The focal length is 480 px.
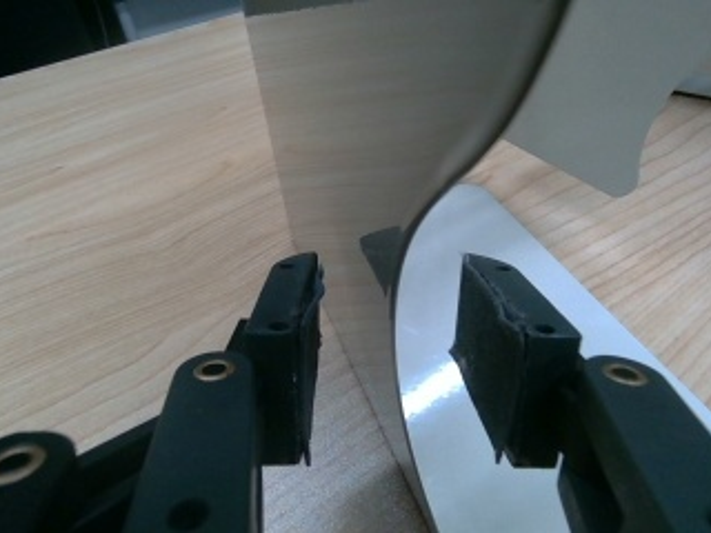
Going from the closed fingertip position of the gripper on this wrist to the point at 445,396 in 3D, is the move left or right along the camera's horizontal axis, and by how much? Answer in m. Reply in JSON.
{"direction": "right", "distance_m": 0.020}

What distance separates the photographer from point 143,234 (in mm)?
208

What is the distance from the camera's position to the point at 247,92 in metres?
0.31

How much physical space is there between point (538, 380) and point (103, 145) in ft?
0.90

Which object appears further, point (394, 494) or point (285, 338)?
point (394, 494)

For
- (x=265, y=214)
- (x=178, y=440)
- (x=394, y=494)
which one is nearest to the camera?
(x=178, y=440)

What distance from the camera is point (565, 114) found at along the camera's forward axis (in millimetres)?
196

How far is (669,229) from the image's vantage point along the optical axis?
0.620ft

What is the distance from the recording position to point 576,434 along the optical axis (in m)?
0.07

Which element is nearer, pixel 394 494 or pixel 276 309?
pixel 276 309

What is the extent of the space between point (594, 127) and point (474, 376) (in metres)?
0.14

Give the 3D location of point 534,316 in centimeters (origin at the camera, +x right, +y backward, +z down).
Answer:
(2.8, -7.8, 0.8)

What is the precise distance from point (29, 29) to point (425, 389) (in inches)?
63.02

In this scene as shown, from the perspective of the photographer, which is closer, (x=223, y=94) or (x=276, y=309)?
(x=276, y=309)

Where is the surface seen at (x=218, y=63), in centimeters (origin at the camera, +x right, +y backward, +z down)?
(-10.0, -34.7, -14.8)

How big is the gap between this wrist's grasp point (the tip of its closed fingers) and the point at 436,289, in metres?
0.07

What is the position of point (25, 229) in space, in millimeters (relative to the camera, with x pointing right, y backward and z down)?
(-152, -216, -17)

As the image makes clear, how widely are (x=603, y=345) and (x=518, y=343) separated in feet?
0.31

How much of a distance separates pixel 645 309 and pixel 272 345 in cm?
13.9

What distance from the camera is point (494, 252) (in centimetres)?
18.7

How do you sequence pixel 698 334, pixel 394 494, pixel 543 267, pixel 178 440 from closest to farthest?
pixel 178 440 < pixel 394 494 < pixel 698 334 < pixel 543 267

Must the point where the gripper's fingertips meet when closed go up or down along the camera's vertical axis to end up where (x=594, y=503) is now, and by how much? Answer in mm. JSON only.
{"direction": "down", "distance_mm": 30}

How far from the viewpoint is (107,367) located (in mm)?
158

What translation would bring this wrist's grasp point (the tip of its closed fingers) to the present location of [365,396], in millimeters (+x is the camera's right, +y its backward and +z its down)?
(-4, -33, 37)

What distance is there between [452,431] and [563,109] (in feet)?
0.45

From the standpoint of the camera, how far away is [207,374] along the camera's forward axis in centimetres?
7.0

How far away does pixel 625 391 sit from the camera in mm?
65
